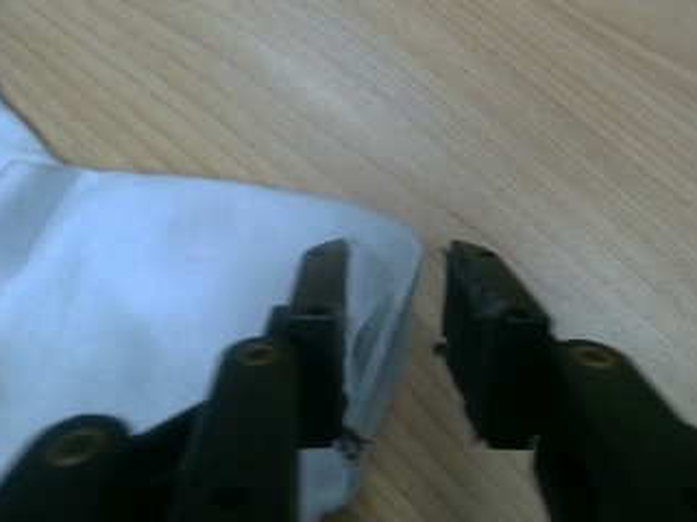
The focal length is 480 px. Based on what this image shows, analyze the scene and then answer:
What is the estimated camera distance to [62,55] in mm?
144

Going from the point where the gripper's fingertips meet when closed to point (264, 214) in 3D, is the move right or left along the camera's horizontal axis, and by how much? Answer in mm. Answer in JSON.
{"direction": "left", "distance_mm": 31}

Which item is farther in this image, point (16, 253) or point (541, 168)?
point (541, 168)

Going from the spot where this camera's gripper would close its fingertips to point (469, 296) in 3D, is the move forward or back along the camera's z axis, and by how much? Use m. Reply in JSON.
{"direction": "back", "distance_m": 0.029}

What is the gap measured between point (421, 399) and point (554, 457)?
0.063 m

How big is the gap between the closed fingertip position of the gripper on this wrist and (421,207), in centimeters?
3.6

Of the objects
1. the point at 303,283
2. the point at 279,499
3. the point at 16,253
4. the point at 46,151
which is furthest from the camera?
the point at 46,151

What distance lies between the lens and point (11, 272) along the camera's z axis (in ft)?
0.364

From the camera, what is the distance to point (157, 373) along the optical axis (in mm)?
107

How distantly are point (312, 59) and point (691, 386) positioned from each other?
146 millimetres

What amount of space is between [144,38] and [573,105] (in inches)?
5.30

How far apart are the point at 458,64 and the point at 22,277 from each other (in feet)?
0.439

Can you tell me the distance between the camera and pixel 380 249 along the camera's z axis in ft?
0.397

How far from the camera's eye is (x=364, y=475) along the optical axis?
0.412ft

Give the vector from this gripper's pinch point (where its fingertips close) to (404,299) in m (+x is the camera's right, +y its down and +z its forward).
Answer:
(0.004, 0.003, 0.004)

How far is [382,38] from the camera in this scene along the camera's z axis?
0.148 m

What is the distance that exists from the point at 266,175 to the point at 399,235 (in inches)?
1.70

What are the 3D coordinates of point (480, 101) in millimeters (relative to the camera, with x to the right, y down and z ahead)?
(41, -49, 145)

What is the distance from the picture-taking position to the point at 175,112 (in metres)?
0.141

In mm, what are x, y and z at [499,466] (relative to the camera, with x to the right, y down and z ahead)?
(41, 55, 127)

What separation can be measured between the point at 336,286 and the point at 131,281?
0.057 metres

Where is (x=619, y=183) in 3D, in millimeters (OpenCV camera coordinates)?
(82, -23, 142)

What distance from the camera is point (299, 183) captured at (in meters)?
0.139

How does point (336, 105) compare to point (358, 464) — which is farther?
point (336, 105)

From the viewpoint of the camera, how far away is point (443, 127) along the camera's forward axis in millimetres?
143

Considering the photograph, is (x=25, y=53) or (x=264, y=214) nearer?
(x=264, y=214)

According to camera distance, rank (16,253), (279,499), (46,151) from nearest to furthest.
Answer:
(279,499) < (16,253) < (46,151)
